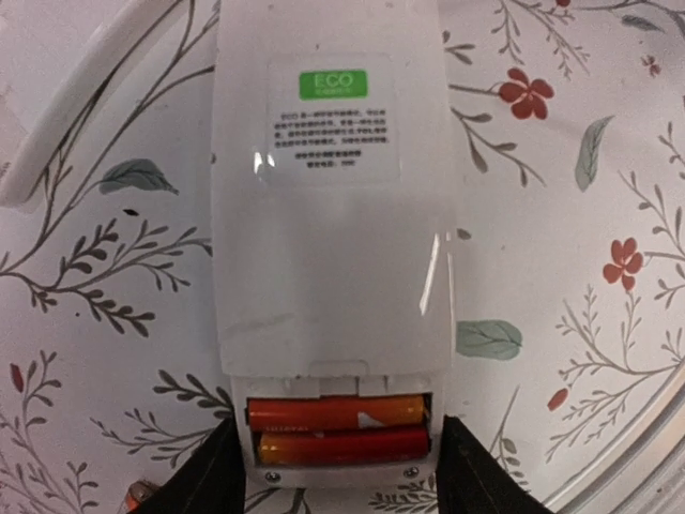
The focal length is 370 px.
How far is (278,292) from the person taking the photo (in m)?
0.076

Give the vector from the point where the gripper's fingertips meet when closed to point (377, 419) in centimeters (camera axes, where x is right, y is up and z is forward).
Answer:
(0.9, 1.2, -1.3)

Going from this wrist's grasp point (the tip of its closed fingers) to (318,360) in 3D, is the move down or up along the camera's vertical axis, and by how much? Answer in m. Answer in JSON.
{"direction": "up", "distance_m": 0.028}

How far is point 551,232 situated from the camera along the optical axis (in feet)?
0.310

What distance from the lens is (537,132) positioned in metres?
0.093

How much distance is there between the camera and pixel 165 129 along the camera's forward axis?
3.63 inches

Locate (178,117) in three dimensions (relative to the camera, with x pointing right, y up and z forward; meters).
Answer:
(-0.046, 0.038, 0.092)

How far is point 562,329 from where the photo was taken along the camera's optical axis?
0.095 m

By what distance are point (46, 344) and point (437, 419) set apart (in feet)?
0.409

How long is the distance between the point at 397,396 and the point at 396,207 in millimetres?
44

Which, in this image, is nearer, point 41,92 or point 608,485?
point 41,92

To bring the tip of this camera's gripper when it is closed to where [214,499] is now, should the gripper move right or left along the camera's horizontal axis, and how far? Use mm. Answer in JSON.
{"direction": "left", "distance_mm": 24}

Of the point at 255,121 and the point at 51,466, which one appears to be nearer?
the point at 255,121

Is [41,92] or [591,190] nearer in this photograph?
[41,92]

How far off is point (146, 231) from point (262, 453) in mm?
67

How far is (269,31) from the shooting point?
7.5cm

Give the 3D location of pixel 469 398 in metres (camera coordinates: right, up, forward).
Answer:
(0.038, -0.043, 0.096)

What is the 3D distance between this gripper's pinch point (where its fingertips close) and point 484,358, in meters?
0.046

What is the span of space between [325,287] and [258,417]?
0.036m

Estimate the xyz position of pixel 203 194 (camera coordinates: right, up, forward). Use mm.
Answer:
(-37, 16, 93)

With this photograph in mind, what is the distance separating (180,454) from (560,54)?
17.7cm

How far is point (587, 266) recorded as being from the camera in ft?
0.311

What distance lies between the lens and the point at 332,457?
8.0 cm

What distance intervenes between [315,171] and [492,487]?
7.6 cm

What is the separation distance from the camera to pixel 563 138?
0.307ft
